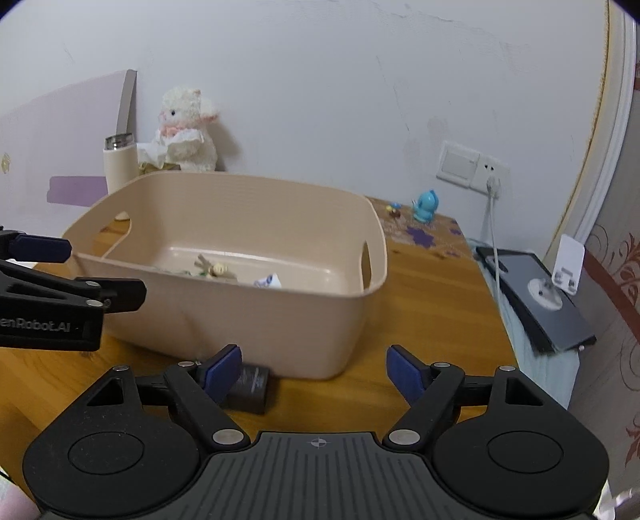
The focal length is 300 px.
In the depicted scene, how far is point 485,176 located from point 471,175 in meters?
0.035

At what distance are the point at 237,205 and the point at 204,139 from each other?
0.319 meters

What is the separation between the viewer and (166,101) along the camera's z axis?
489 millimetres

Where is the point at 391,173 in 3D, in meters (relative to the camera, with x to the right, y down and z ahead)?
(0.160, -0.244, 0.631)

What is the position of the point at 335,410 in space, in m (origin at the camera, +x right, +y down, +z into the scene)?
(0.013, 0.115, 0.247)

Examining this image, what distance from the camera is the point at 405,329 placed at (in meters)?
0.341

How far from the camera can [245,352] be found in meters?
0.229

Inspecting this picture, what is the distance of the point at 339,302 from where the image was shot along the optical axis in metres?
0.190

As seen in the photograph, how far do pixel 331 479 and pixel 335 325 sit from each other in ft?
0.528

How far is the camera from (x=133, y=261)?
0.326 m

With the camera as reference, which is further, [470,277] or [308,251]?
[470,277]

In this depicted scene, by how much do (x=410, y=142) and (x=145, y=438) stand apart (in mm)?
671

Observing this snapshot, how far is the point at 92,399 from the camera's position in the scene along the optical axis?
0.062 metres

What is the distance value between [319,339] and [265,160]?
0.561 metres

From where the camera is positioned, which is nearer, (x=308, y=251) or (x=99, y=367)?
(x=99, y=367)

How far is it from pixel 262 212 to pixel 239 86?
410mm

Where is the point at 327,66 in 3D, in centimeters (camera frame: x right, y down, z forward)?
(1.4, -44.8, 50.5)

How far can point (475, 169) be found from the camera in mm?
582

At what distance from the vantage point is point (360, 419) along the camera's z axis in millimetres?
242

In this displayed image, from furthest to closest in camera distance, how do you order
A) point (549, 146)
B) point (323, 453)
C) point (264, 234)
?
1. point (549, 146)
2. point (264, 234)
3. point (323, 453)

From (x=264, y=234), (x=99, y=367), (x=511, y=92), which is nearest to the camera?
(x=99, y=367)

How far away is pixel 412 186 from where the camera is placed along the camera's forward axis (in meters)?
0.641

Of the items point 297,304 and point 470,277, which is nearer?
point 297,304
